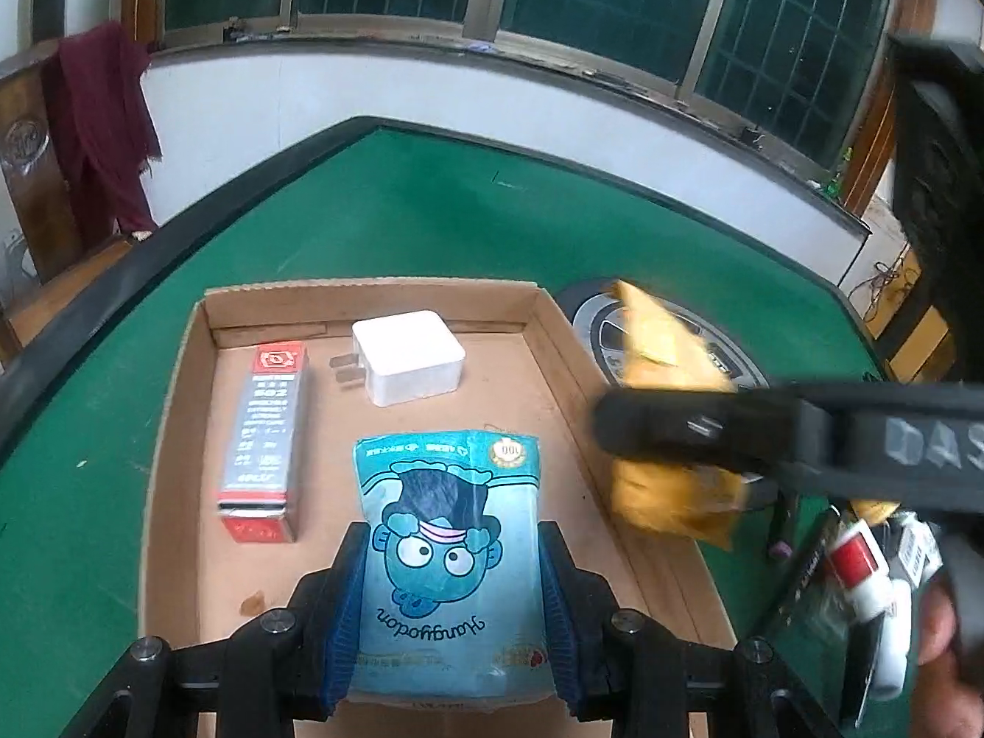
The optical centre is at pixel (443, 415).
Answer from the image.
Please state where the light-blue tissue pack is relative to the camera as three numbers (x, y, z) in centimeters, using axes x forward, y right, z up. 9.9, 0.1, -4.6
where is the white charger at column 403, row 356 relative to the camera? answer as x, y, z in centimeters, using x forward, y right, z up. 22.3, -2.1, 3.3
